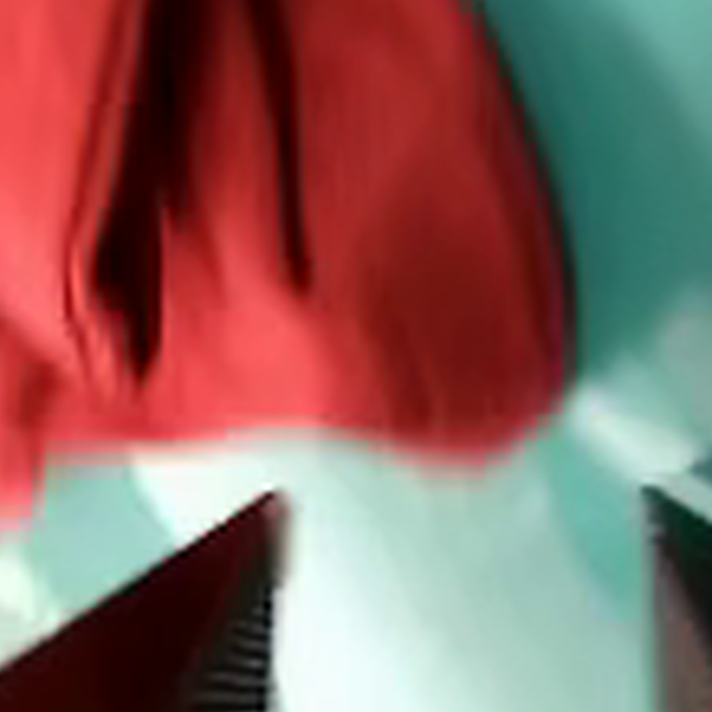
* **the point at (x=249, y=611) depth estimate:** 17.3 centimeters
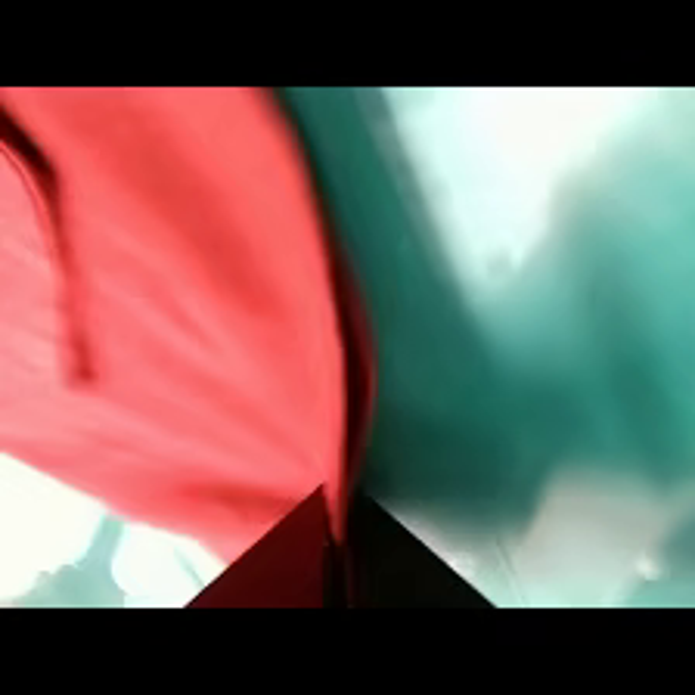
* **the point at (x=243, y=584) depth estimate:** 13.5 centimeters
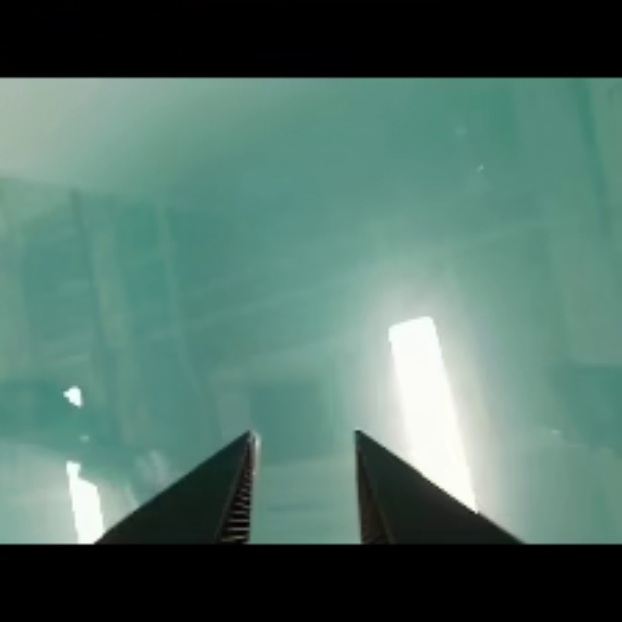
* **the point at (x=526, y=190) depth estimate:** 29.5 centimeters
